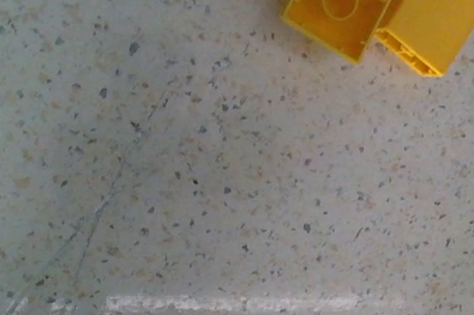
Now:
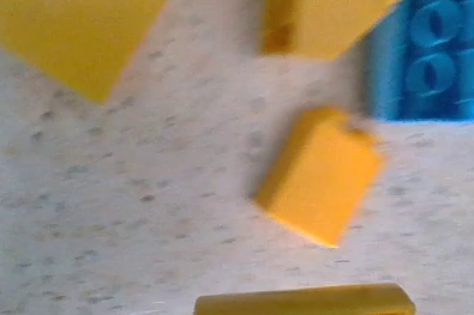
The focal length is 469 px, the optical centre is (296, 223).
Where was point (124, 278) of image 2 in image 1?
[252, 90]
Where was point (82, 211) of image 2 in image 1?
[224, 17]
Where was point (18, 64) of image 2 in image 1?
out of view
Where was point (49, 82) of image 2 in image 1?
out of view
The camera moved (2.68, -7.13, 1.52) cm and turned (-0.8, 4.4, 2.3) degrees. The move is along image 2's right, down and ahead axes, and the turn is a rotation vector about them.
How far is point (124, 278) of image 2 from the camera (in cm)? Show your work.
In image 1: (252, 90)
Lens distortion: small
Without the rotation = (252, 90) rotated by (0.8, -4.4, -2.3) degrees = (210, 84)
Disparity in y = 84 − 278 = -194 px
Pixels from centre = 84 − 223 = -139 px
Depth = (focal length × move down − pixels from centre × move ahead) ÷ disparity = (469 × (-7.13) − (-139) × 1.52) ÷ (-194) = (-3343.97 − (-211.28)) ÷ (-194) = -3132.69 ÷ (-194) = 16.1 cm
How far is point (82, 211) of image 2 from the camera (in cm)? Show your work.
In image 1: (224, 17)
Lens distortion: small
Without the rotation = (224, 17) rotated by (0.8, -4.4, -2.3) degrees = (177, 10)
Disparity in y = 10 − 211 = -201 px
Pixels from centre = 10 − 223 = -213 px
Depth = (focal length × move down − pixels from centre × move ahead) ÷ disparity = (469 × (-7.13) − (-213) × 1.52) ÷ (-201) = (-3343.97 − (-323.76)) ÷ (-201) = -3020.21 ÷ (-201) = 15.0 cm
